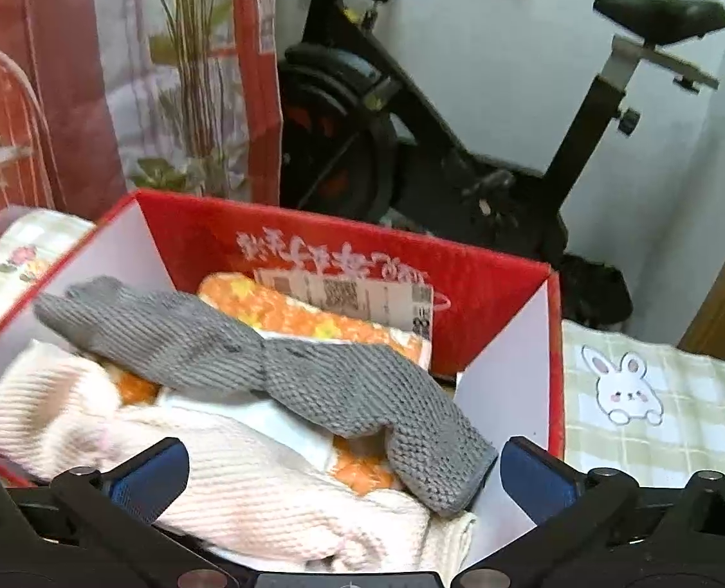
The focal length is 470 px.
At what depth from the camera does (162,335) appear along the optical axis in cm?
25.1

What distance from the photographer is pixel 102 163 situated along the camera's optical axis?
2.147ft

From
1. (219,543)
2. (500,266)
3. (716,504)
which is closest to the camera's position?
(716,504)

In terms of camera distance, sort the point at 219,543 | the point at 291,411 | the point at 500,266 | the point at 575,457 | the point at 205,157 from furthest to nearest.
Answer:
the point at 205,157 → the point at 575,457 → the point at 500,266 → the point at 291,411 → the point at 219,543

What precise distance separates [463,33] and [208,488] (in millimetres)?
1166

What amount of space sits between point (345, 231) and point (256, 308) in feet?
0.263

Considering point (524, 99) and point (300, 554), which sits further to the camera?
point (524, 99)

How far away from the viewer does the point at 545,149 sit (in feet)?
3.650

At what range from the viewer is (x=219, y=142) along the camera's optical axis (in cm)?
85.9

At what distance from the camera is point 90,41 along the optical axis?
0.535m

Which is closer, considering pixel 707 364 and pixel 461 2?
pixel 707 364

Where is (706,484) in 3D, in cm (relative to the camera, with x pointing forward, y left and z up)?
(7.1, -6.9, -3.6)

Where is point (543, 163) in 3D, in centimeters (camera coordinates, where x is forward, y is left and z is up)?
(113.3, -45.9, 33.6)

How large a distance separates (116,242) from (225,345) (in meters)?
0.138

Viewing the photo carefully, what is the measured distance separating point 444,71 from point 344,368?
3.574ft

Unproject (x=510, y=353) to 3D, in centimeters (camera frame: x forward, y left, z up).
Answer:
(28.2, -9.0, -3.5)

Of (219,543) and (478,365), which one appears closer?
(219,543)

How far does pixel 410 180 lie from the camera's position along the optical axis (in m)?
1.077

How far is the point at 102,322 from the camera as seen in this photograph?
0.801 feet

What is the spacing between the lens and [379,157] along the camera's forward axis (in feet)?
3.412

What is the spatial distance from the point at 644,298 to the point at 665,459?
881 mm

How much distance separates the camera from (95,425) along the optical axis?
0.208 m

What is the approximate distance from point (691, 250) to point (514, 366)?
77.2 cm
